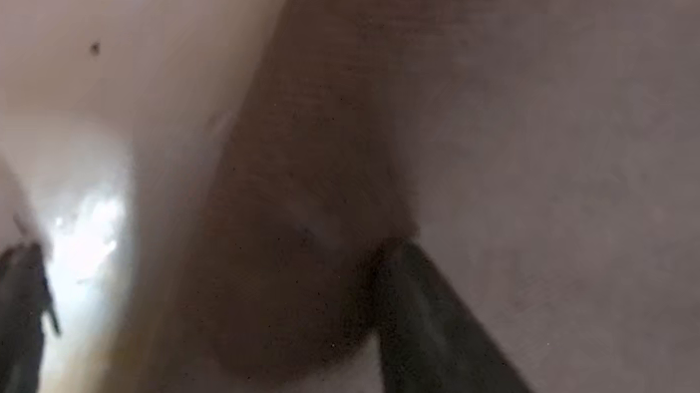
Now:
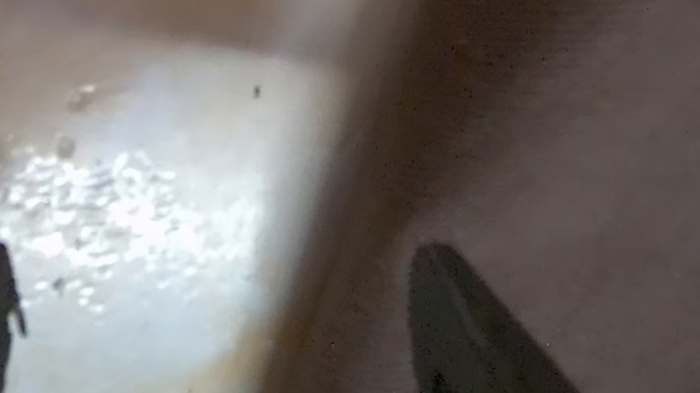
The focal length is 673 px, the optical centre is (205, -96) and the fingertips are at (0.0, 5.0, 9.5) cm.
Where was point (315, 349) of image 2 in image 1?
[142, 369]
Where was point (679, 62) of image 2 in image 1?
[608, 37]
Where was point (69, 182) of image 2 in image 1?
out of view
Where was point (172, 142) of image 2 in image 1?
out of view
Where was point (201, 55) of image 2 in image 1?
out of view
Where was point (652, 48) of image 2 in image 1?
[573, 14]
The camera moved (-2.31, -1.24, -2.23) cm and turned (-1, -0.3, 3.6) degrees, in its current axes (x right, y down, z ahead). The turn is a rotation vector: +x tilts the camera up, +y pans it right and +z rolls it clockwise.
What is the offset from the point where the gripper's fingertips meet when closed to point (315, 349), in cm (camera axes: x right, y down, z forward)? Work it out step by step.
In image 1: (142, 369)
Lens distortion: small
Corrected for the turn = (142, 369) rotated by (1, 0.3, -3.6) degrees = (175, 355)
Parallax in x = 175 - 315 = -140 px
Pixels from centre = 175 - 205 = -30 px
Depth = (focal length * move right - pixels from centre * move ahead) / parallax = (673 * (-2.31) - (-30) * (-2.23)) / (-140) = (-1554.63 - 66.9) / (-140) = -1621.53 / (-140) = 11.6 cm
Right of the camera: about 1.9 cm
Down from the camera: about 7.2 cm
Offset = (right, down, depth) - fingertips = (1.9, 7.2, 11.6) - (0.0, 5.0, 9.5) = (1.9, 2.2, 2.1) cm
Between the fingers? no
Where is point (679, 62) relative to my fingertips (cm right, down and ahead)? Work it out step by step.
In image 1: (608, 37)
Lens distortion: small
Corrected for the turn = (608, 37) rotated by (1, 0.3, -3.6) degrees = (619, 0)
Parallax in y = 0 - 62 = -62 px
Pixels from centre = 0 - (-96) = 96 px
Depth = (focal length * move down - pixels from centre * move ahead) / parallax = (673 * (-1.24) - 96 * (-2.23)) / (-62) = (-834.52 - (-214.08)) / (-62) = -620.44 / (-62) = 10.0 cm
Right of the camera: about 7.1 cm
Down from the camera: about 2.2 cm
Offset = (right, down, depth) - fingertips = (7.1, 2.2, 10.0) - (0.0, 5.0, 9.5) = (7.1, -2.8, 0.5) cm
Between the fingers? no
